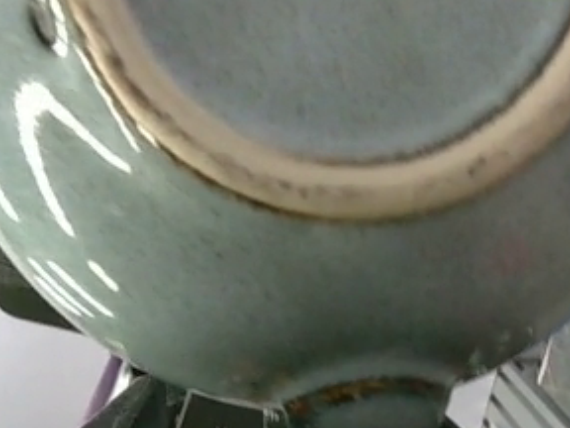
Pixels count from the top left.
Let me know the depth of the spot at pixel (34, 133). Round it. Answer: 7cm.
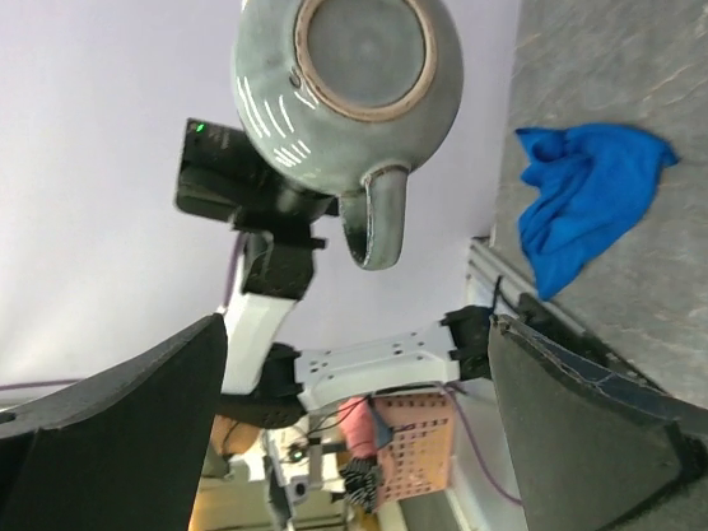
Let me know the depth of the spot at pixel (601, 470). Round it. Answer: 8cm.
